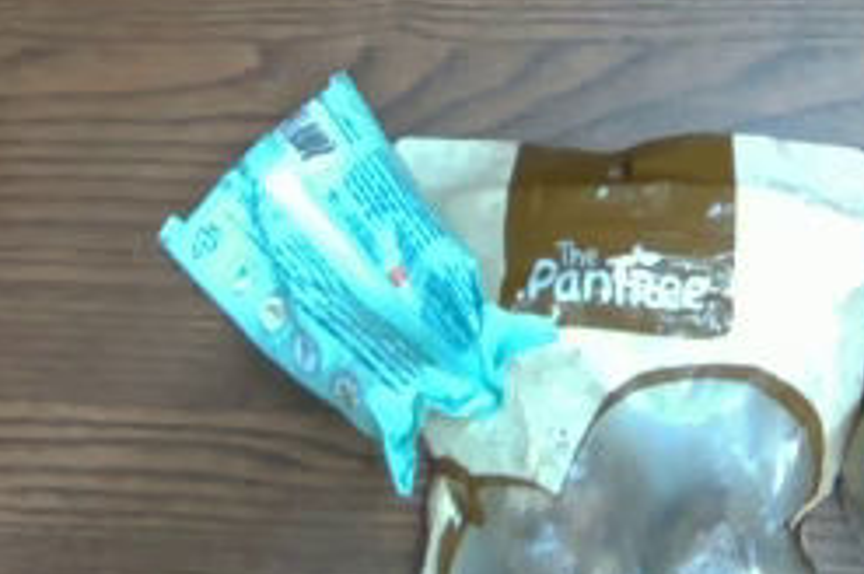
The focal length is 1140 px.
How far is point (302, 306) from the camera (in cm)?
32.5
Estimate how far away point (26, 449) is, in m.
0.371
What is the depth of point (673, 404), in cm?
33.1
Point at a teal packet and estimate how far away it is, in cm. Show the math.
Location: (316, 250)
Opposite edges: (281, 365), (438, 221)
Size in the image = sqrt((438 - 281)^2 + (365 - 221)^2) = 213 px
Actual size ≈ 6.3 cm
Distance = focal length * actual size / size in the image = 1140 * 6.3 / 213 = 33.7 cm
